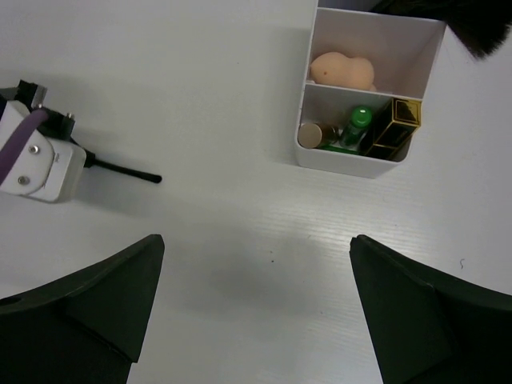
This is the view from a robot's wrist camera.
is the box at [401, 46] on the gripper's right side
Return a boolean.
true
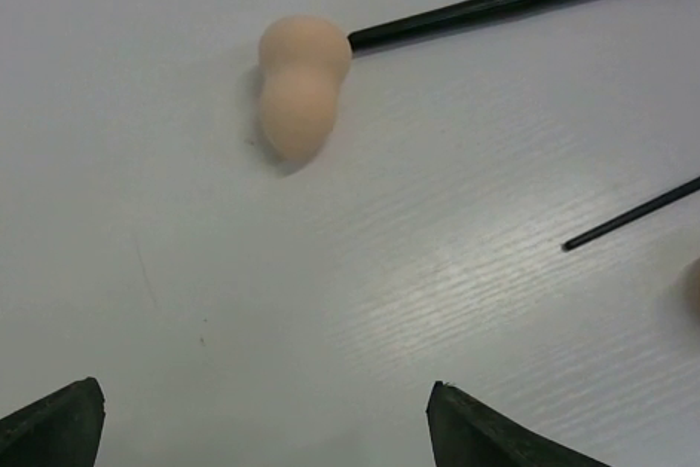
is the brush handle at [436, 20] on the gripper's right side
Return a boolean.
true
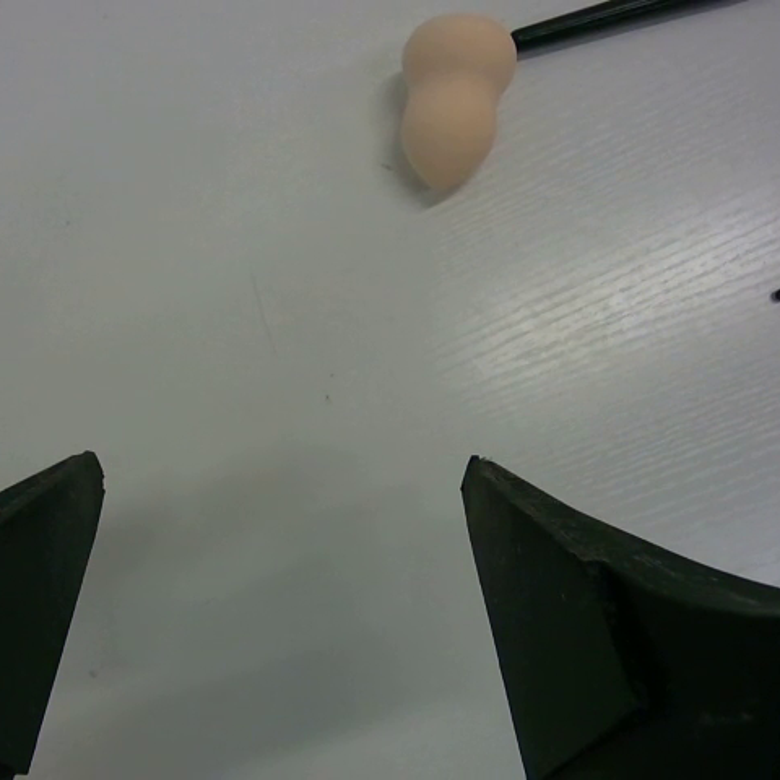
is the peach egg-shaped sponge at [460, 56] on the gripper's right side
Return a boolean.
true
